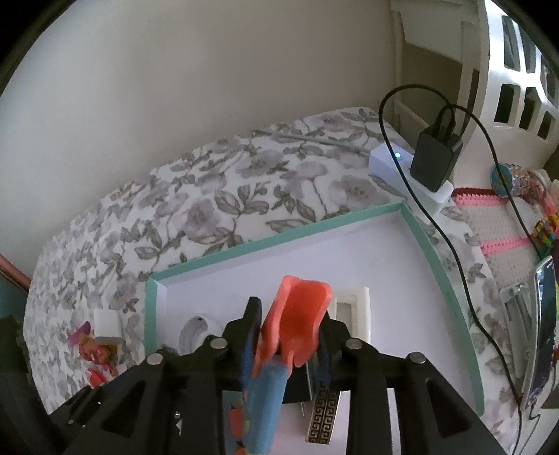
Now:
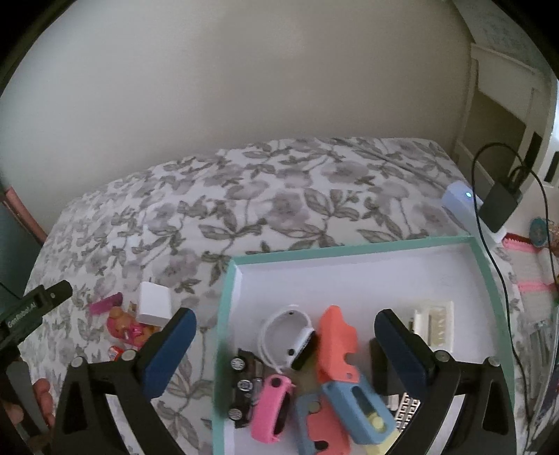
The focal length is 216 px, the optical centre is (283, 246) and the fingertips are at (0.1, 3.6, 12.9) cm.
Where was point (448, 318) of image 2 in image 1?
[361, 307]
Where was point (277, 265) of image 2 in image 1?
[189, 274]
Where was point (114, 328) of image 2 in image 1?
[84, 353]
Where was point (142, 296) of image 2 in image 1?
[95, 322]
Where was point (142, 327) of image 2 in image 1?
[101, 347]
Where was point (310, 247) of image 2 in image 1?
[219, 250]
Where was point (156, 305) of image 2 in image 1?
[107, 327]
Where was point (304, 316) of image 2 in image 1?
[205, 321]
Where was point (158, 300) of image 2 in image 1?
[108, 323]
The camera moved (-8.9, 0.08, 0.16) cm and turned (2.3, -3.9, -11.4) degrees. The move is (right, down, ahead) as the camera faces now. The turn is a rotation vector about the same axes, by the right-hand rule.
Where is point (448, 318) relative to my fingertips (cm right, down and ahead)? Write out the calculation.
Match in image 1: (361, 307)
Lens distortion: too large to triangulate
Depth ~ 14.3 cm
Right of the camera ~ 14.8 cm
Down from the camera ~ 6.4 cm
Offset = (right, down, depth) - fingertips = (14.8, 6.4, 14.3) - (0.1, 3.6, 12.9) = (14.7, 2.8, 1.4) cm
Is that point where the fingertips would close? no
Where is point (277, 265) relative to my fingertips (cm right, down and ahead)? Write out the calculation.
Match in image 1: (189, 274)
Lens distortion: too large to triangulate
Depth ~ 22.7 cm
Right of the camera = (x - centre x) * depth / focal length = (277 - 283) * 22.7 / 216 = -0.6 cm
Down from the camera = (y - centre y) * depth / focal length = (265 - 246) * 22.7 / 216 = 2.0 cm
Offset = (right, down, depth) - fingertips = (-0.6, 2.0, 22.7) - (0.1, 3.6, 12.9) = (-0.7, -1.6, 9.8) cm
Is that point where the fingertips would close? no
